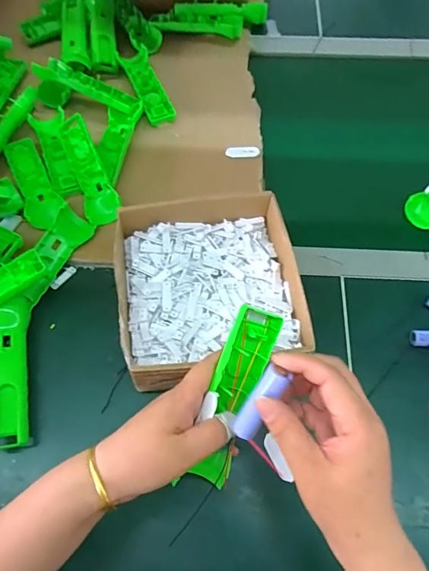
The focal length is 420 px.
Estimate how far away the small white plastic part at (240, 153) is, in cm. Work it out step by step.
Edge pixels: (225, 153), (260, 151)
Physical size ≈ 5.3 cm
Apparent size = sqrt((260 - 225)^2 + (153 - 151)^2) = 35 px
Distance = focal length * physical size / apparent size = 420 * 5.3 / 35 = 63.6 cm
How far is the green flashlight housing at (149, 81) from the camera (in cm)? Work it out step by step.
Edge pixels: (139, 49), (172, 122)
Physical size ≈ 13.1 cm
Apparent size = sqrt((172 - 139)^2 + (122 - 49)^2) = 80 px
Distance = focal length * physical size / apparent size = 420 * 13.1 / 80 = 68.8 cm
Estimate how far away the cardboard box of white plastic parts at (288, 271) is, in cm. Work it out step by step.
Edge pixels: (118, 312), (298, 267)
Physical size ≈ 21.7 cm
Apparent size = sqrt((298 - 118)^2 + (312 - 267)^2) = 186 px
Distance = focal length * physical size / apparent size = 420 * 21.7 / 186 = 49.0 cm
